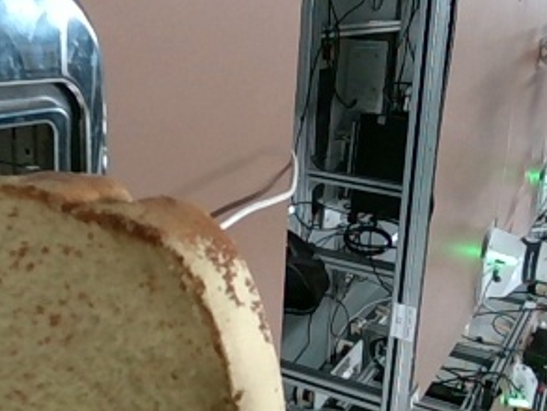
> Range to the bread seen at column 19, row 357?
Depth: 17.8 cm.
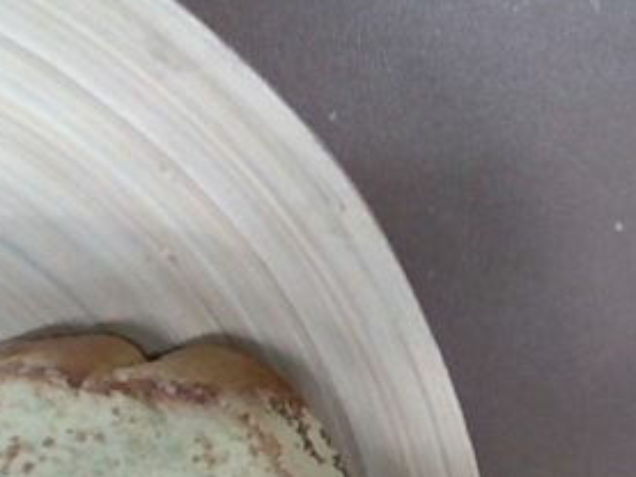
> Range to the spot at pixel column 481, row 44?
Depth: 18.8 cm.
